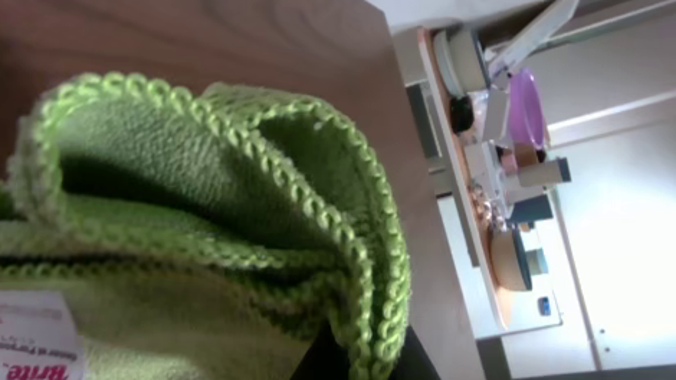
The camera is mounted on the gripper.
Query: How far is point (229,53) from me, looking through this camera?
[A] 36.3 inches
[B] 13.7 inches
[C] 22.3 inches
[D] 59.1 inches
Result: [B]
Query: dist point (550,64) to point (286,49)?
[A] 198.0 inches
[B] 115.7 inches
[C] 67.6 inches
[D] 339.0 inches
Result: [B]
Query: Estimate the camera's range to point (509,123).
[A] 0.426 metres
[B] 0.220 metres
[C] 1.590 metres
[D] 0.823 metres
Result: [C]
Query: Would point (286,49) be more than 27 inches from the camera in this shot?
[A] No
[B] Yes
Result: [A]
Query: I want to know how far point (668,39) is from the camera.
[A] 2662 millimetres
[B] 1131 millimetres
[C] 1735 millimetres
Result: [A]
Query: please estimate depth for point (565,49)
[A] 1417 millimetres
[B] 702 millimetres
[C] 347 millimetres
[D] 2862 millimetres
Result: [D]
